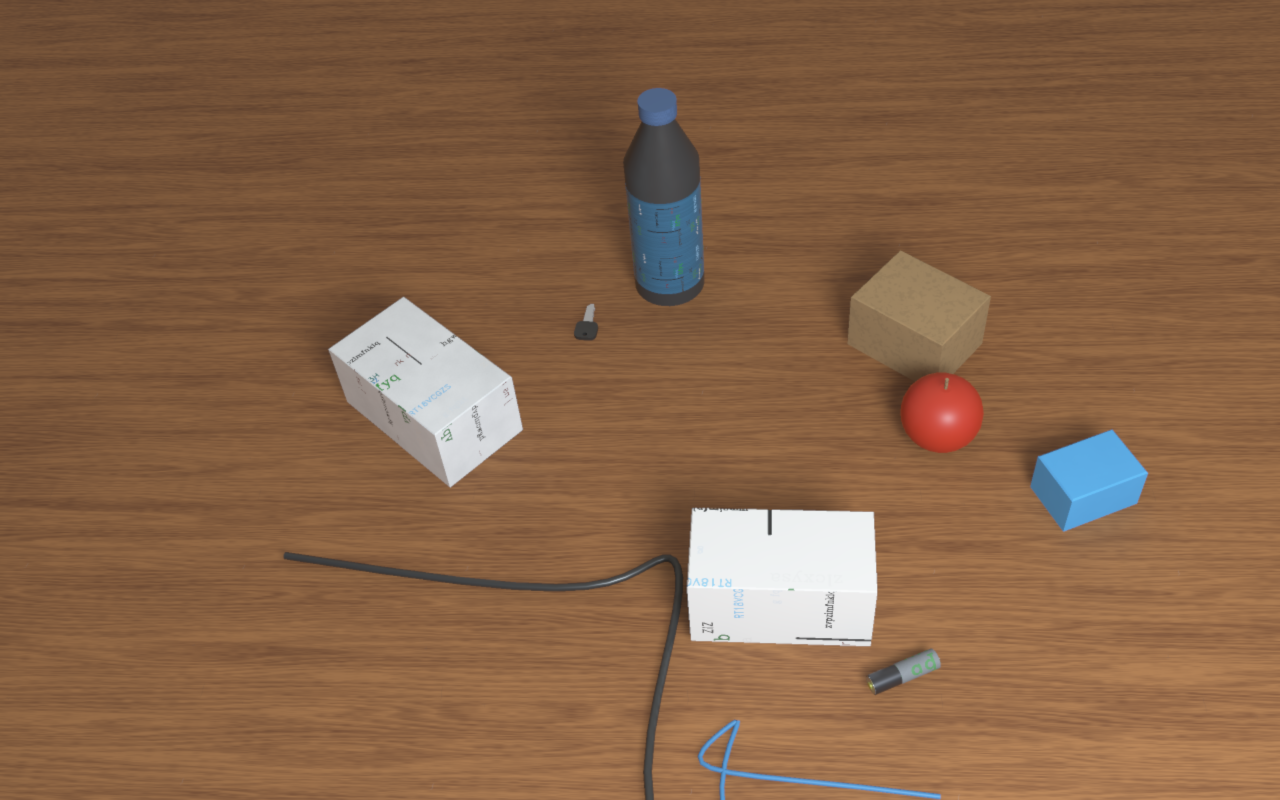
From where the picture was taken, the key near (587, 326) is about 1.15m away.
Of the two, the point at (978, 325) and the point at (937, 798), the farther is the point at (978, 325).
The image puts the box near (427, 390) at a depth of 1.03m.
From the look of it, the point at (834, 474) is 1.03m from the camera.
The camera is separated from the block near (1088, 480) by 0.96m.
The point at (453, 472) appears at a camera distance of 1.04m.
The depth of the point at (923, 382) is 1.02m.
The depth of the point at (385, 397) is 1.03m.
